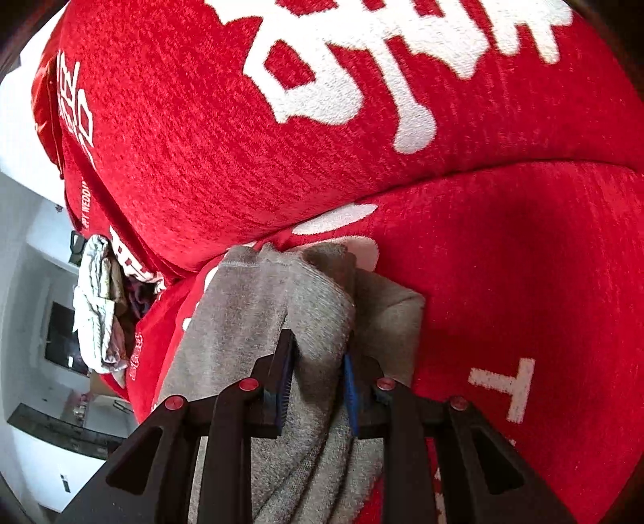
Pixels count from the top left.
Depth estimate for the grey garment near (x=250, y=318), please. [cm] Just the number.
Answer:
18.1
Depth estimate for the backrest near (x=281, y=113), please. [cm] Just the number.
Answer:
11.9
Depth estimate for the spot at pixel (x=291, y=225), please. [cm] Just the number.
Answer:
26.7
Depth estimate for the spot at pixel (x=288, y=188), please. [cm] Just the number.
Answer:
18.2
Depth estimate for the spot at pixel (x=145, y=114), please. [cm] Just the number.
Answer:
14.2
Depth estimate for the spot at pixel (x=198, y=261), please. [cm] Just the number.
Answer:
44.3
